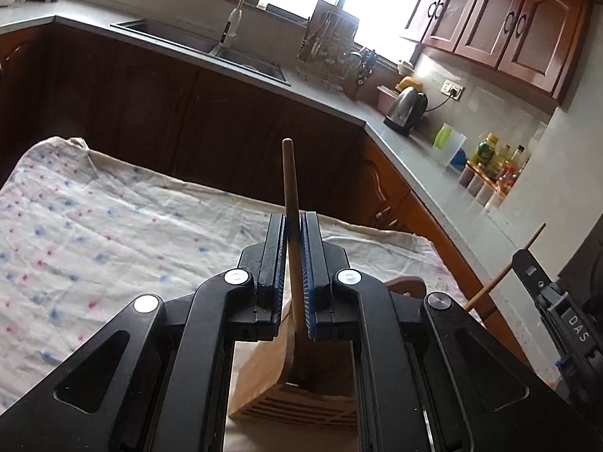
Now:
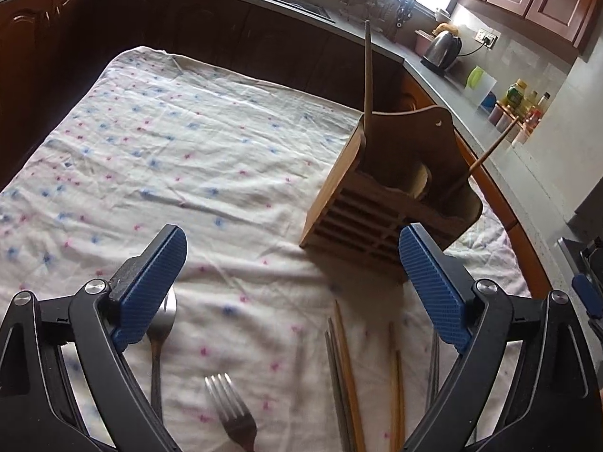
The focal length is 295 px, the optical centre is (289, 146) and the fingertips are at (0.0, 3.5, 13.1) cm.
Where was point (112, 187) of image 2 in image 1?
[13, 344]
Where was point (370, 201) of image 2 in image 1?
[307, 405]
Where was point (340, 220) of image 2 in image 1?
[271, 411]
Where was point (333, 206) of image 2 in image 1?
[260, 404]
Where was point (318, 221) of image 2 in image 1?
[245, 409]
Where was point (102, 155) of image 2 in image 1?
[1, 299]
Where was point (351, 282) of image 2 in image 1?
[294, 445]
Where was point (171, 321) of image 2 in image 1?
out of view
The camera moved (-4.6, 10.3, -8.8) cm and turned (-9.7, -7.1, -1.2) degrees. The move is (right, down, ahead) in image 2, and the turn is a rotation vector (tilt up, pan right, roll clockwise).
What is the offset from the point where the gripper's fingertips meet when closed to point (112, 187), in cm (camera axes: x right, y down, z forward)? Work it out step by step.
Match in image 1: (13, 344)
Lens distortion: too large to triangulate
Estimated depth ~ 26.5 cm
Right of the camera ~ -18.5 cm
Down from the camera ~ 4.3 cm
From the fingertips = (right, down, depth) - fingertips = (-18.5, 4.3, 26.5) - (0.0, 3.5, 13.1) = (-18.5, 0.8, 13.4) cm
Would the fingertips close on that exact spot? no
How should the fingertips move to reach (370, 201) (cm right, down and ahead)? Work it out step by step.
Match in image 1: (307, 405)
Lens distortion: too large to triangulate
Estimated depth ~ 25.6 cm
Right of the camera ~ 7.3 cm
Down from the camera ~ 5.0 cm
From the fingertips = (right, down, depth) - fingertips = (7.3, 5.0, 25.6) - (0.0, 3.5, 13.1) = (7.3, 1.5, 12.5) cm
Would the fingertips close on that exact spot? no
